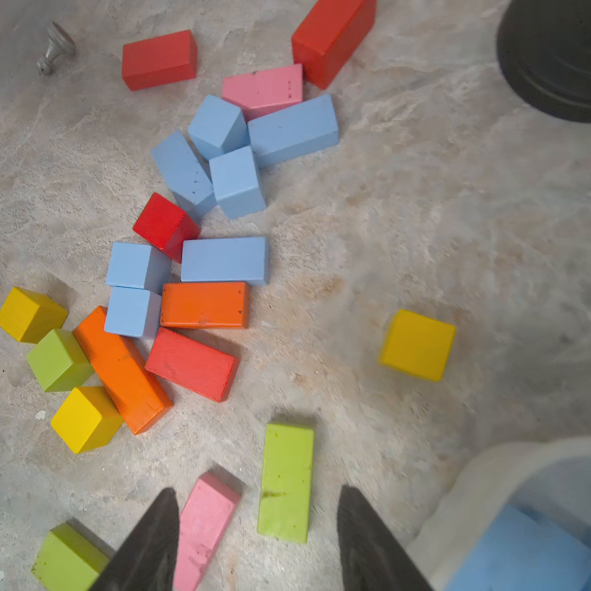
<question>Which is largest, the orange block at 132,386 or the light blue block at 293,132?
A. the orange block B. the light blue block</question>
<answer>A.</answer>
<question>Tell me how wide the blue cube at 217,128 is.
A. 6.2 centimeters B. 4.0 centimeters</question>
<answer>B.</answer>
<question>Is the orange block at 132,386 more than 8 centimeters wide, edge to edge?
A. Yes B. No</question>
<answer>B.</answer>
<question>Work out how far the blue cube at 217,128 is from the camera's viewpoint.
A. 11.1 centimeters B. 5.3 centimeters C. 23.4 centimeters D. 49.4 centimeters</question>
<answer>C.</answer>
